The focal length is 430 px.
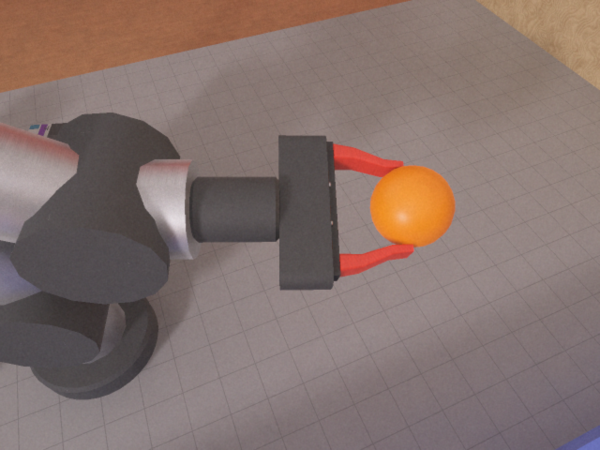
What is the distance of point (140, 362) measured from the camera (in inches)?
19.38

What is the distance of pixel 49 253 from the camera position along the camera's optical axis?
297 millimetres

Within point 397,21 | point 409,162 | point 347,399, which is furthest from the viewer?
point 397,21

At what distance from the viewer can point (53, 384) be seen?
46.3 centimetres

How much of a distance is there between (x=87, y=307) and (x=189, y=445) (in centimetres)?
18.8

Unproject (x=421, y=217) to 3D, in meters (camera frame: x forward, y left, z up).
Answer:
(0.331, -0.093, 0.006)

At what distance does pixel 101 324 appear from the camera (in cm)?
41.3

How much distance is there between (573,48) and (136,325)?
36.45 inches

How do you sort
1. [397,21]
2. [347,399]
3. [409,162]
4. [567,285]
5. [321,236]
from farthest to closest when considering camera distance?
[397,21] → [409,162] → [567,285] → [347,399] → [321,236]

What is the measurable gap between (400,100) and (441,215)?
20.88 inches

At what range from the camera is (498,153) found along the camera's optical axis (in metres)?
0.722

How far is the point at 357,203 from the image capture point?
0.658 metres

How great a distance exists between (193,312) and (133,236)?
27.7cm

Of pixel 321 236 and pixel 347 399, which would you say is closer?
pixel 321 236

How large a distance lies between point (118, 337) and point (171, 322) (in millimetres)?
70

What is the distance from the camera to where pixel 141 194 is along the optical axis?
1.039 ft

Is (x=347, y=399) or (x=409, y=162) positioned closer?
(x=347, y=399)

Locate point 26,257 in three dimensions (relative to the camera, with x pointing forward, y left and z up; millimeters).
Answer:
(299, 189, -22)

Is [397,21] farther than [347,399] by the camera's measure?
Yes

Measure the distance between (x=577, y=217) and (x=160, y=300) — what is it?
1.991ft

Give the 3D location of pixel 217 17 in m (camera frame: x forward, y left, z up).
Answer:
(2.199, 0.417, 1.055)

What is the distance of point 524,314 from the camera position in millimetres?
547

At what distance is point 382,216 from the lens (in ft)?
1.132
